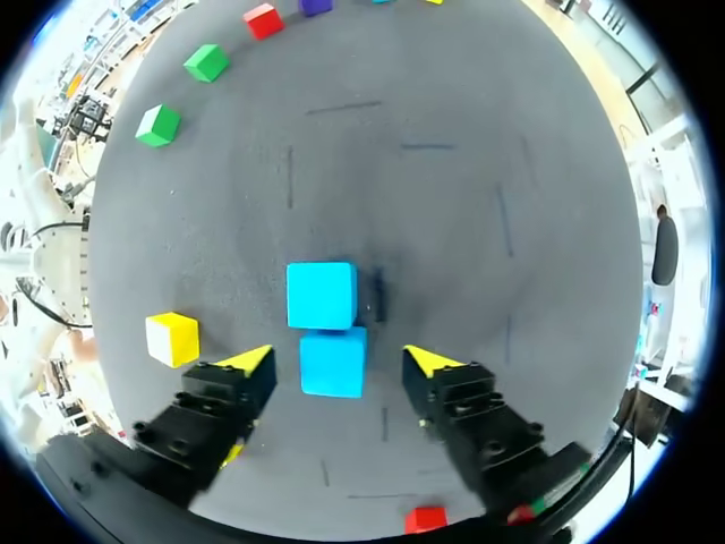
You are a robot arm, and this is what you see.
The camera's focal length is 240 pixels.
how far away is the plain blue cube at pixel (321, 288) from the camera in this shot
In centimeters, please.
10.5
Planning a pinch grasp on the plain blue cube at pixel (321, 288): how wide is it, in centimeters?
3.1
